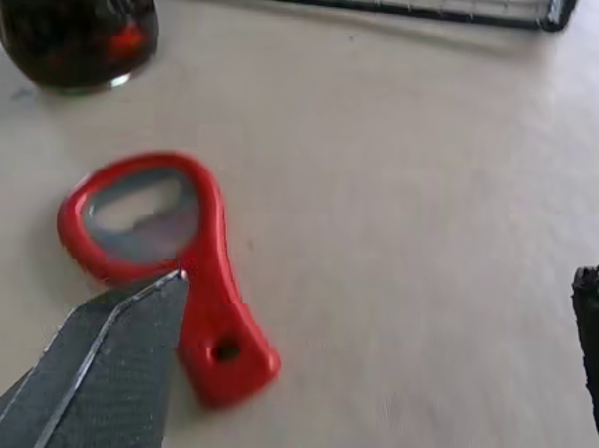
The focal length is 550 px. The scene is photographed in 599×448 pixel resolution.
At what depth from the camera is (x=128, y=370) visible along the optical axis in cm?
7.6

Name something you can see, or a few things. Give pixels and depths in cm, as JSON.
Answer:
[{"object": "opener", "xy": [166, 258], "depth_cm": 14.7}]

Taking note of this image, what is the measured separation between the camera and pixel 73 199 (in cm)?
16.3

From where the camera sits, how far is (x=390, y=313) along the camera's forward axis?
0.132 m

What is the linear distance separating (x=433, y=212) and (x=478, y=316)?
3.5 cm

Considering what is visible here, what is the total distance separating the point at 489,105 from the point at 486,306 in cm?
8.0

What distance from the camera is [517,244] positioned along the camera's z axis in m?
0.144

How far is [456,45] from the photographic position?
205 millimetres

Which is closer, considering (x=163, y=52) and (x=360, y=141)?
(x=360, y=141)

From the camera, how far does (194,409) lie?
0.120 m

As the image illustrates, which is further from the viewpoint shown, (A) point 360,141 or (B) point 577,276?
(A) point 360,141

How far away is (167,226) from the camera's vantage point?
0.511 ft

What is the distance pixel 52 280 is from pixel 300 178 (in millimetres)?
73

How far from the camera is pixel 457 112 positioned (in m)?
0.180

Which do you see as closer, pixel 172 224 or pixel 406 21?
pixel 172 224

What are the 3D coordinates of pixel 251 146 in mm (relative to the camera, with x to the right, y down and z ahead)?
(-15, -24, 175)

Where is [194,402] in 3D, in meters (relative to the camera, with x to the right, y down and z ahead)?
(-0.023, 0.040, 0.121)

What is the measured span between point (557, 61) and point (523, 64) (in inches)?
0.51
